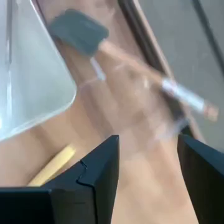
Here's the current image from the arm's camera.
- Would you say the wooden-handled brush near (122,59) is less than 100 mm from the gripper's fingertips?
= No.
